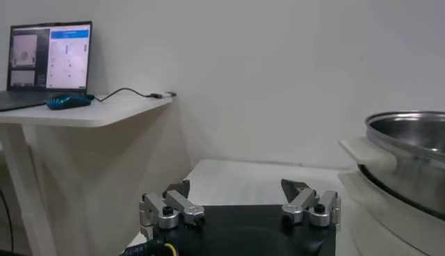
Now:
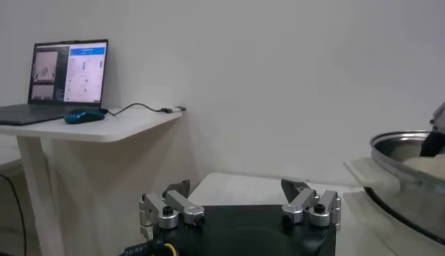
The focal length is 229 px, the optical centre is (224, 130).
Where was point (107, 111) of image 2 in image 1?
[93, 97]
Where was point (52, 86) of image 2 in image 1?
[33, 72]
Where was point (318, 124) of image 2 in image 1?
[311, 108]
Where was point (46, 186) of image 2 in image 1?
[32, 177]
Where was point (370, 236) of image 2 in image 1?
[364, 215]
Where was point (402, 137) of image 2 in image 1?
[396, 117]
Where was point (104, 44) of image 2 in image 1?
[88, 27]
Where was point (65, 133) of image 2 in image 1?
[48, 118]
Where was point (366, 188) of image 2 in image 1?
[359, 165]
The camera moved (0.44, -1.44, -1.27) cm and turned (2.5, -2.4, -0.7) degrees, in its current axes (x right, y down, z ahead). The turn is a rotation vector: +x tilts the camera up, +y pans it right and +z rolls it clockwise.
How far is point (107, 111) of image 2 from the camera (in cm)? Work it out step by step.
Same point in image 1: (93, 97)
Lens distortion: small
Without the rotation = (93, 97) rotated by (-2.5, 2.4, 0.7) degrees = (106, 106)
Shift in y = 106 - 111 = -5 px, too small to triangulate
Estimated depth ≈ 71.1 cm
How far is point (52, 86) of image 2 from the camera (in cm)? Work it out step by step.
Same point in image 1: (33, 72)
Lens distortion: small
Without the rotation = (33, 72) rotated by (-2.5, 2.4, 0.7) degrees = (51, 82)
Shift in y = 82 - 86 = -4 px, too small to triangulate
Estimated depth ≈ 84.9 cm
